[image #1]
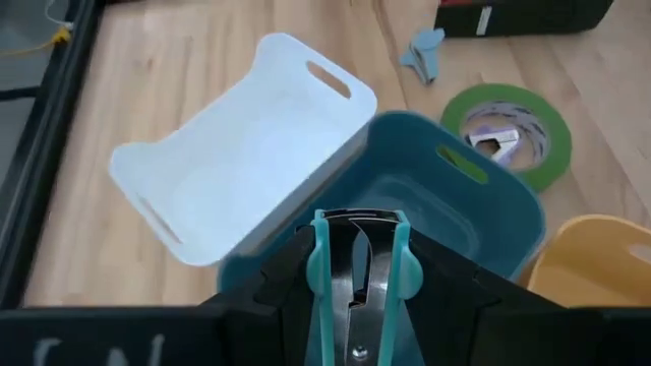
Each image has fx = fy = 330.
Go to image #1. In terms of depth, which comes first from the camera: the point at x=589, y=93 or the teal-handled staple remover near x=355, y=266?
The teal-handled staple remover near x=355, y=266
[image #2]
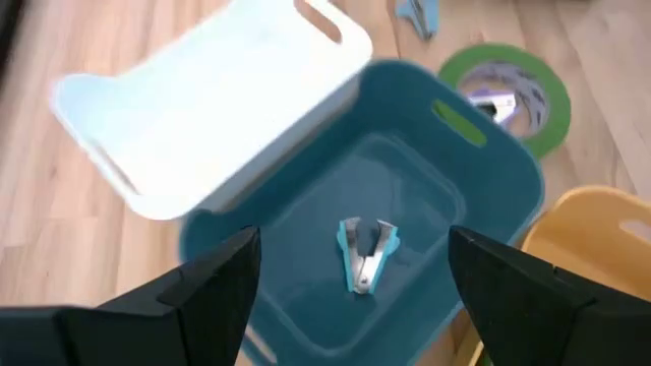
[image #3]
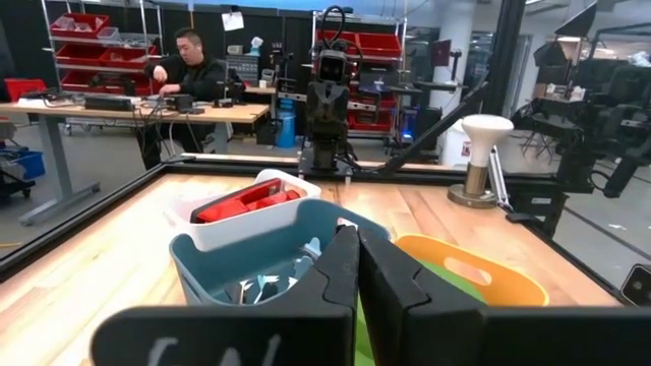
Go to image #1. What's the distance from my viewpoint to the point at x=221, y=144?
Approx. 34.5 centimetres
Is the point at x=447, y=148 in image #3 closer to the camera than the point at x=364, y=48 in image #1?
Nope
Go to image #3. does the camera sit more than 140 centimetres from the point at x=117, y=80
Yep
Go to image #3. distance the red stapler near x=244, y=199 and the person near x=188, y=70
Approx. 249.0 centimetres
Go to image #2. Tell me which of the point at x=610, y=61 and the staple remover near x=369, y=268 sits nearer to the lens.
The staple remover near x=369, y=268
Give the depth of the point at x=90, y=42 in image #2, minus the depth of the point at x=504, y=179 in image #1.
10.2 centimetres
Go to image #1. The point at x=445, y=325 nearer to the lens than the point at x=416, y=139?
Yep
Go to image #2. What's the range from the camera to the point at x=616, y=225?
Approx. 21.8 centimetres
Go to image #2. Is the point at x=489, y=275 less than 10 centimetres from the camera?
Yep
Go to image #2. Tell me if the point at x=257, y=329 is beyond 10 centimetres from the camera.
Yep
